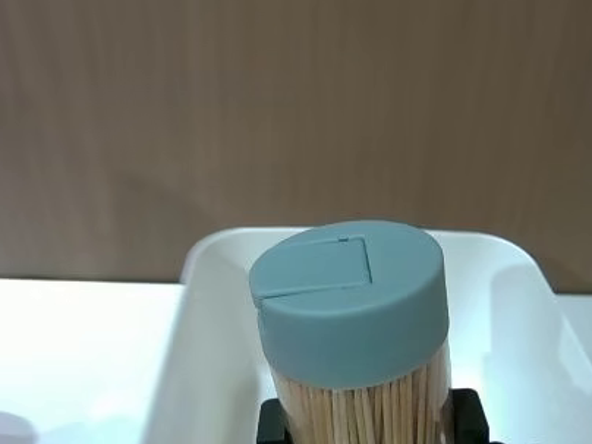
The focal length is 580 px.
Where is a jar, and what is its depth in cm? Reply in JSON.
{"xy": [349, 293], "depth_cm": 11.9}
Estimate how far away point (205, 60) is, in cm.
36.0
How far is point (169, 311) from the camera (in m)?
0.44
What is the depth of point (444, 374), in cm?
14.0
